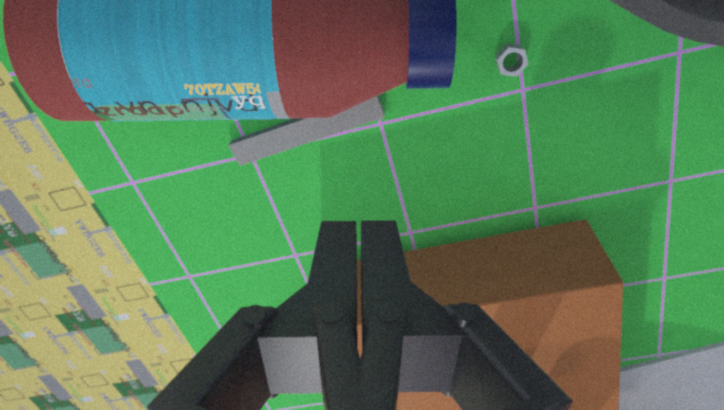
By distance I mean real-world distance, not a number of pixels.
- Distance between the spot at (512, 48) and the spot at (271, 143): 9.5 cm
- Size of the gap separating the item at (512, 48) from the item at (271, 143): 4.4 cm
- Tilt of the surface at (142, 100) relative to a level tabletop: 25 degrees
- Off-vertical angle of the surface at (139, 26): 64 degrees
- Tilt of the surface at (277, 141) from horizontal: 0 degrees
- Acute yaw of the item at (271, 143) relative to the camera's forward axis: 67 degrees
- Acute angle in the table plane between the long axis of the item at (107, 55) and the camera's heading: 86 degrees
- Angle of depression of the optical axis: 56 degrees
